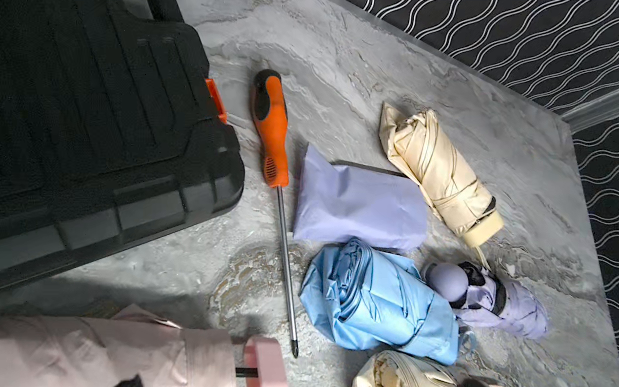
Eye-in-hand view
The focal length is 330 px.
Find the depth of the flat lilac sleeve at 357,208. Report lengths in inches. Estimated at 13.4 in.
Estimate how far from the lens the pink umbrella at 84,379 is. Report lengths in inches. I'd estimate 6.5 in.
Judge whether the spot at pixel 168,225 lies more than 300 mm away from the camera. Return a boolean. False
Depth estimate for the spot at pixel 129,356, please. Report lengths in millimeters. Depth: 180 mm.
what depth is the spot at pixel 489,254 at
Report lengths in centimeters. Estimated at 47.6 cm.
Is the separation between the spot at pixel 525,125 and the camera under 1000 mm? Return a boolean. True
